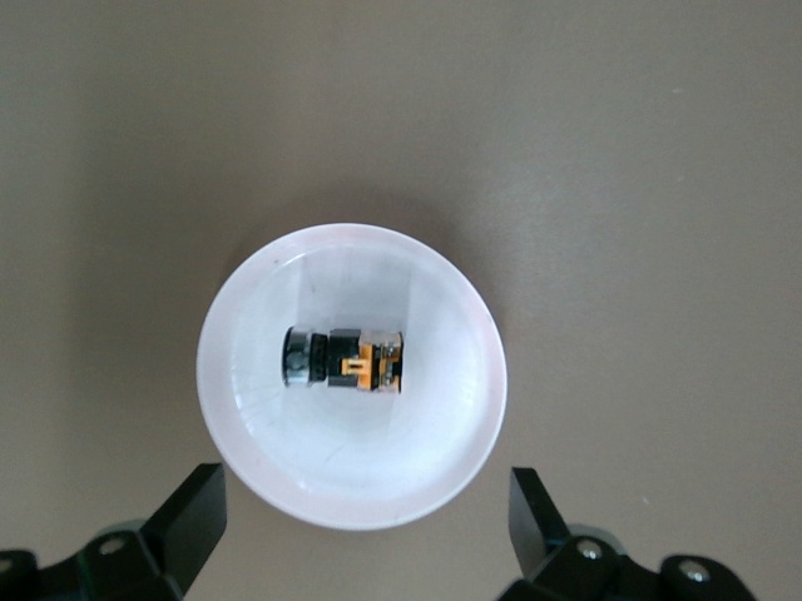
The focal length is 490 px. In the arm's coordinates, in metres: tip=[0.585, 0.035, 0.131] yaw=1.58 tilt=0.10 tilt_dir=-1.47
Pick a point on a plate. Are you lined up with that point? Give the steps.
Plate: at (364, 507)
Where the gripper would land: (403, 385)
Offset right in the picture ~ -0.028 m
Offset up in the picture ~ -0.084 m
Picture right, in the arm's axes = (cos(yaw), sin(yaw)) = (cos(1.58), sin(1.58)) = (-0.009, 1.000)
Picture up, in the arm's axes = (-sin(yaw), cos(yaw)) = (-1.000, -0.009)
Move = offset right * picture right + offset up * picture up = -0.028 * (-0.009, 1.000) + (-0.084) * (-1.000, -0.009) = (0.084, -0.027) m
Goal = tip + move = (0.585, 0.035) + (0.084, -0.027) = (0.669, 0.008) m
Length of the move = sqrt(0.084**2 + (-0.027)**2) = 0.088 m
Lined up (within 0.02 m)? 0.088 >= 0.02, so no
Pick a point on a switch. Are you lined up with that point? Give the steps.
Switch: at (346, 359)
Where the gripper would land: (403, 385)
Offset right in the picture ~ -0.031 m
Offset up in the picture ~ 0.016 m
Picture right, in the arm's axes = (cos(yaw), sin(yaw)) = (cos(1.58), sin(1.58)) = (-0.009, 1.000)
Picture up, in the arm's axes = (-sin(yaw), cos(yaw)) = (-1.000, -0.009)
Move = offset right * picture right + offset up * picture up = -0.031 * (-0.009, 1.000) + 0.016 * (-1.000, -0.009) = (-0.016, -0.031) m
Goal = tip + move = (0.585, 0.035) + (-0.016, -0.031) = (0.569, 0.004) m
Length of the move = sqrt((-0.016)**2 + (-0.031)**2) = 0.035 m
Lined up (within 0.02 m)? 0.035 >= 0.02, so no
